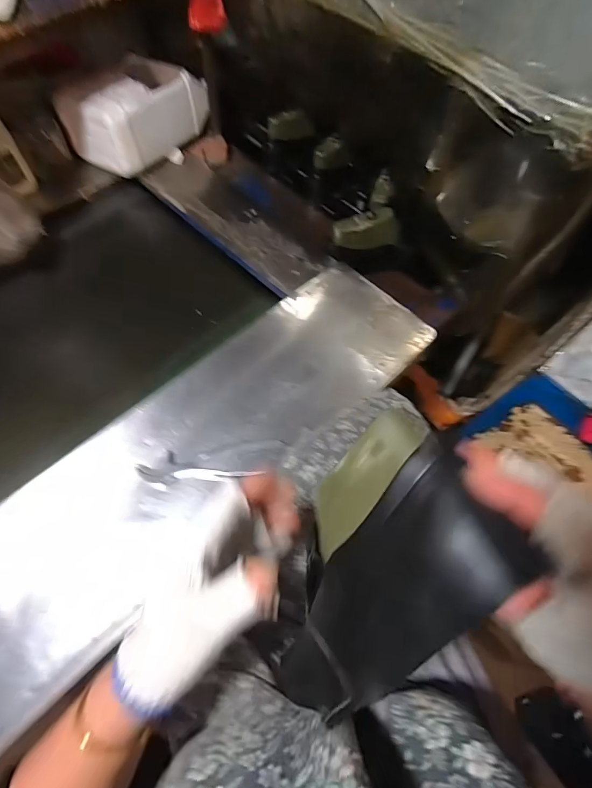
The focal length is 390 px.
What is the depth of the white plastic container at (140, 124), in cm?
80.7
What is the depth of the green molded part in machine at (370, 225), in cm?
72.5
